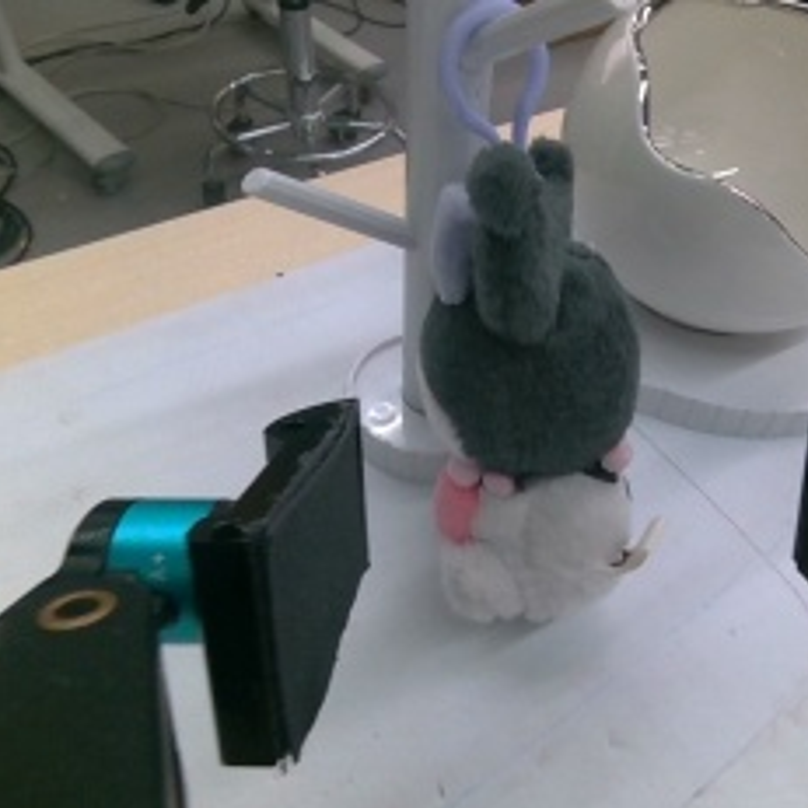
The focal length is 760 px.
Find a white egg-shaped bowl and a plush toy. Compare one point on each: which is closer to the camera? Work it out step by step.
White egg-shaped bowl: at (750, 145), depth: about 31.5 cm
Plush toy: at (529, 355), depth: about 17.0 cm
Depths: 17.0 < 31.5
Answer: plush toy
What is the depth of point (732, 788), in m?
0.204
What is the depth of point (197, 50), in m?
1.675
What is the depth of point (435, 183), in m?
0.182
